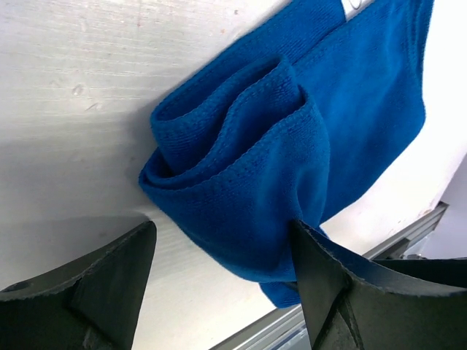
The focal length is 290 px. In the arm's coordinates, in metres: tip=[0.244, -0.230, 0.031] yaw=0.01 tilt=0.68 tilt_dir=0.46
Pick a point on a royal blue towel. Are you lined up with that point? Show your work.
Royal blue towel: pixel (292, 183)
Where the gripper would land if lowered straight down: (222, 224)
Error right in the picture ≈ 0.028 m
Error up in the picture ≈ 0.025 m
Picture right, in the arm's axes = (cos(yaw), sin(yaw)) = (cos(0.01), sin(0.01)) = (1.000, 0.010)
Picture up, in the arm's axes = (-sin(yaw), cos(yaw)) = (-0.010, 1.000)
Move = error right * picture right + error up * picture up = 0.028 * (1.000, 0.010) + 0.025 * (-0.010, 1.000) = (0.028, 0.025) m
New position = tip + move = (0.244, -0.230) + (0.028, 0.025) = (0.272, -0.205) m
Length of the move = sqrt(0.028^2 + 0.025^2) = 0.038 m
Lined up (within 0.02 m)? 0.038 >= 0.02, so no
